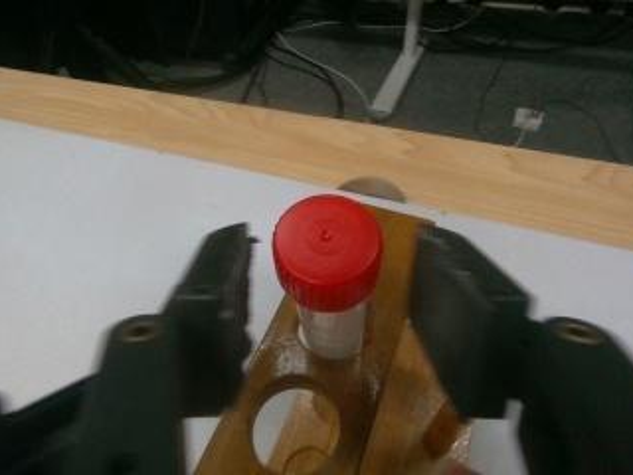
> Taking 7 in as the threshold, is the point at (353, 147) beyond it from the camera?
yes
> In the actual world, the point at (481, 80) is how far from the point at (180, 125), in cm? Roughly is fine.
139 cm
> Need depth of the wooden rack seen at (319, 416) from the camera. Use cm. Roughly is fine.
17 cm
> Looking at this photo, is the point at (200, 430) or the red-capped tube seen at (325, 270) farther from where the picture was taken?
the point at (200, 430)
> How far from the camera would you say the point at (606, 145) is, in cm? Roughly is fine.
126 cm
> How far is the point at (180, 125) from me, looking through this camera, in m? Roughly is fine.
0.36 m
